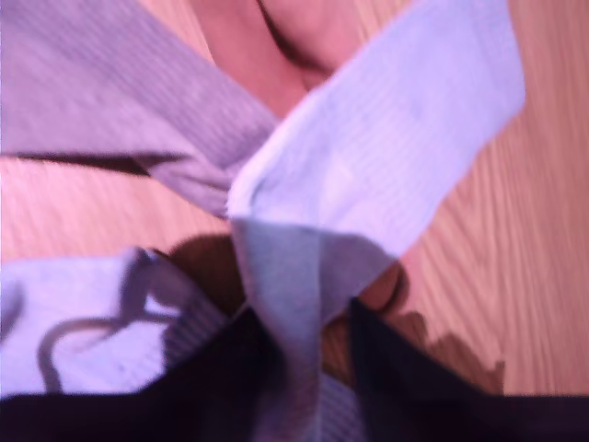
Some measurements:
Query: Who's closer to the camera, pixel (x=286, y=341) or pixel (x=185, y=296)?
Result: pixel (x=286, y=341)
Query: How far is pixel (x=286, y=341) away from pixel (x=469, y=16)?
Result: about 0.138 meters
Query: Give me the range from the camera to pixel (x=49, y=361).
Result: about 0.130 meters
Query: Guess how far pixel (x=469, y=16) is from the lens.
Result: about 0.159 meters
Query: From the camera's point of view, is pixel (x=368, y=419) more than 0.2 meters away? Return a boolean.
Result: false
